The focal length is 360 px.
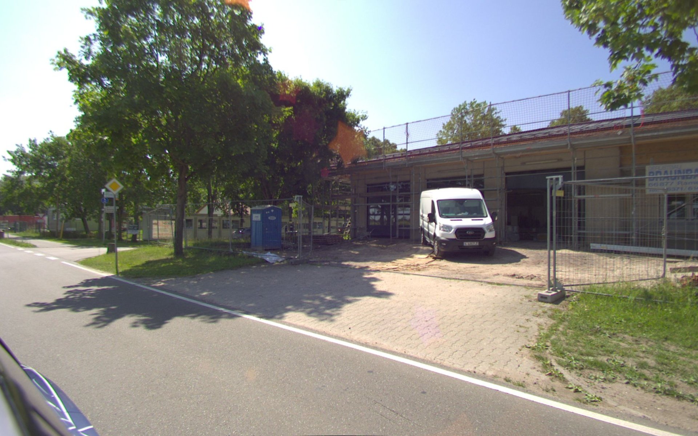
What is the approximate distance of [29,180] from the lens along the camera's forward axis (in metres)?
44.6

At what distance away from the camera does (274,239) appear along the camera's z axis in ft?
59.6

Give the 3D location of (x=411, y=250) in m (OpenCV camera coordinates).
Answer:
(2.80, 1.36, 14.92)

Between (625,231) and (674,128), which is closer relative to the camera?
(674,128)

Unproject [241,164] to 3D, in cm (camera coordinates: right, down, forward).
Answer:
(-390, -195, 1393)

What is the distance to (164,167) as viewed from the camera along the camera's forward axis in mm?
12413

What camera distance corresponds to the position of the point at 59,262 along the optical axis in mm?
14705

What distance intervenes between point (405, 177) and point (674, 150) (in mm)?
12272

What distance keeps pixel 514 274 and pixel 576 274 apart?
1709 mm

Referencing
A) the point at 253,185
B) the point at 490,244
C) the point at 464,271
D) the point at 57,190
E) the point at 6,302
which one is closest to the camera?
the point at 6,302

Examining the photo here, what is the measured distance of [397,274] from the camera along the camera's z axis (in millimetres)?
8771

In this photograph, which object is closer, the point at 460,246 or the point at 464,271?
the point at 464,271

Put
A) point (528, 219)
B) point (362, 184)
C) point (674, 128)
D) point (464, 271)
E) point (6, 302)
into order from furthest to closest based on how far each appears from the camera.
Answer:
point (528, 219)
point (362, 184)
point (674, 128)
point (464, 271)
point (6, 302)

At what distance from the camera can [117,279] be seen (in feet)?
32.6

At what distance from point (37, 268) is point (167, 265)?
4.73m

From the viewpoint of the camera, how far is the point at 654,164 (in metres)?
15.2

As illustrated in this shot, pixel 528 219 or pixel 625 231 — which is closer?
pixel 625 231

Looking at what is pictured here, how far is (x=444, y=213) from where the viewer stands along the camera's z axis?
42.6 ft

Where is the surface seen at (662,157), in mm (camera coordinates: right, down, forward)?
(13218, -2385, 15037)

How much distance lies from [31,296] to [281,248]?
1157 centimetres

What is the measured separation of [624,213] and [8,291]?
21420mm

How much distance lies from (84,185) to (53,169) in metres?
16.8

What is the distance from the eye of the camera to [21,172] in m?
44.2
